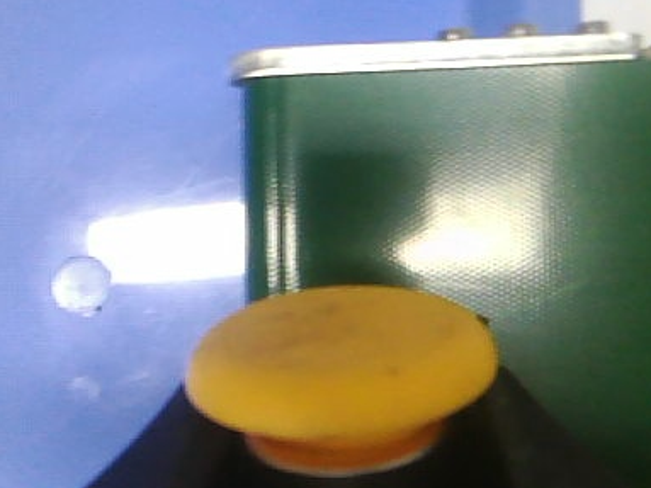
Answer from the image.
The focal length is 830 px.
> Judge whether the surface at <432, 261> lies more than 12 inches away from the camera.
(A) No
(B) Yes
(A)
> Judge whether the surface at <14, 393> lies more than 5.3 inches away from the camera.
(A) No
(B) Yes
(B)
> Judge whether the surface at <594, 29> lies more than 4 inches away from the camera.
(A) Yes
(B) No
(A)
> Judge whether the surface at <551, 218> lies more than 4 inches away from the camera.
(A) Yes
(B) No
(A)
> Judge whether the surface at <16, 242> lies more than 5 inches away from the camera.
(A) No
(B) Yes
(B)
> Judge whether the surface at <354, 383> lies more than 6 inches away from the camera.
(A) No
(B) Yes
(A)
